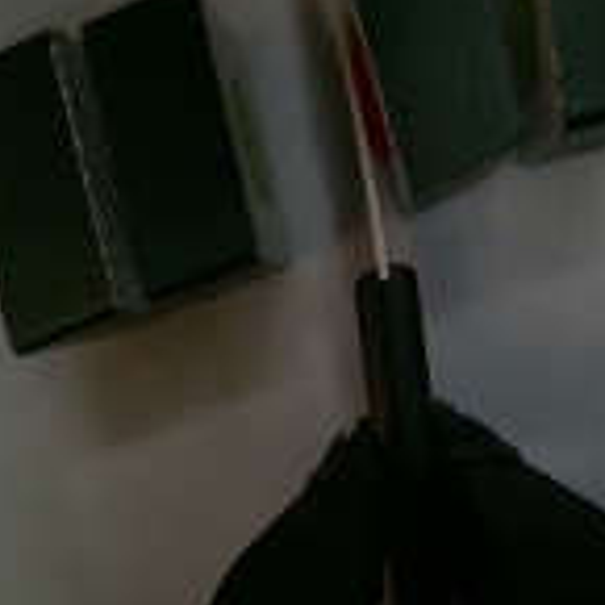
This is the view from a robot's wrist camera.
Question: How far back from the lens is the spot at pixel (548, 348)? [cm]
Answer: Roughly 13.8 cm

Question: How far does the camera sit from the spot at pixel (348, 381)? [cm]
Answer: Roughly 14.2 cm

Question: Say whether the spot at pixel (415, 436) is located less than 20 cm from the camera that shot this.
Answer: Yes

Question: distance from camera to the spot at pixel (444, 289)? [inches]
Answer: Roughly 5.5 in

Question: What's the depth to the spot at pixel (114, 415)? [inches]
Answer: Roughly 5.9 in

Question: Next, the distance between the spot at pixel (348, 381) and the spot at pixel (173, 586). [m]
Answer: Roughly 0.052 m

